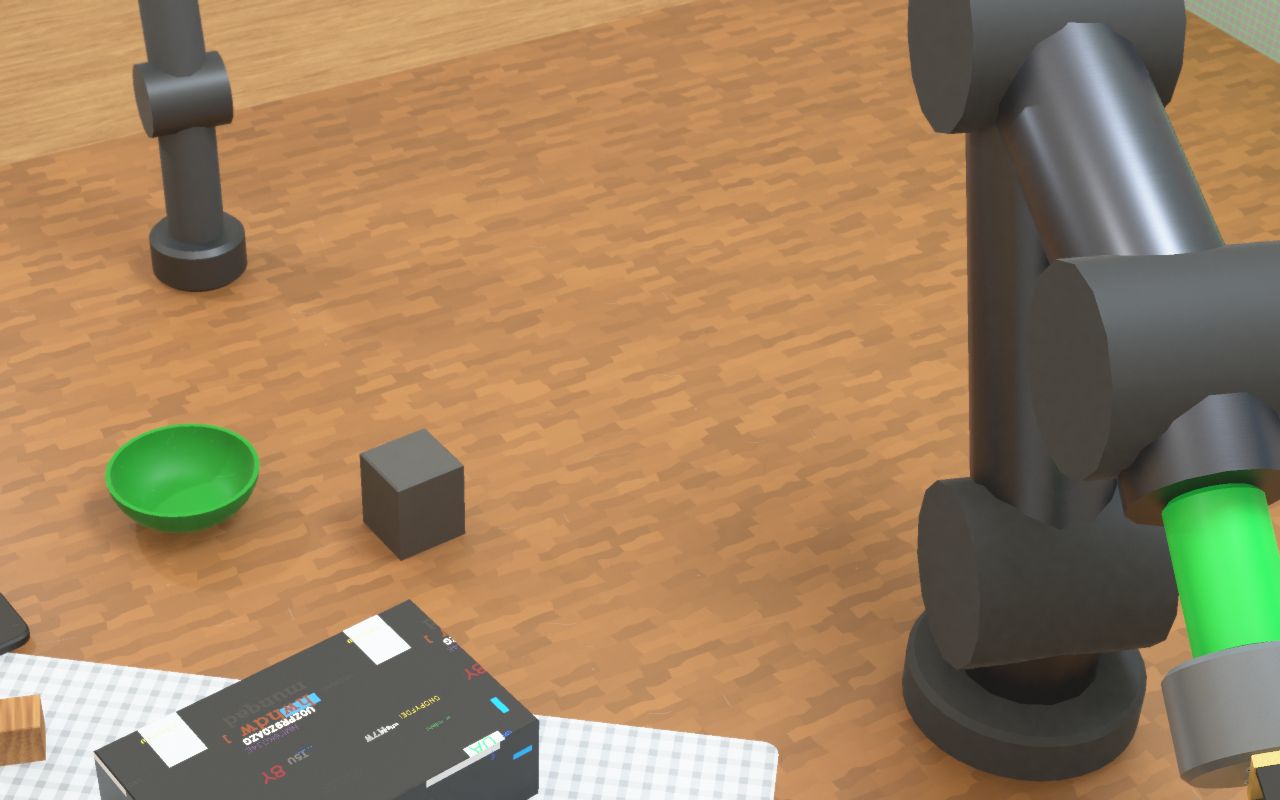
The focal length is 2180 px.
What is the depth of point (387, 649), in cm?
121.5
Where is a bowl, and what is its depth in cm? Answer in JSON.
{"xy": [183, 477], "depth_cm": 141.8}
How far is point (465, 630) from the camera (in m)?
1.316
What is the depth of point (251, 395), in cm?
150.1
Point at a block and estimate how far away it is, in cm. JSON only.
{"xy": [412, 493], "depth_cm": 133.9}
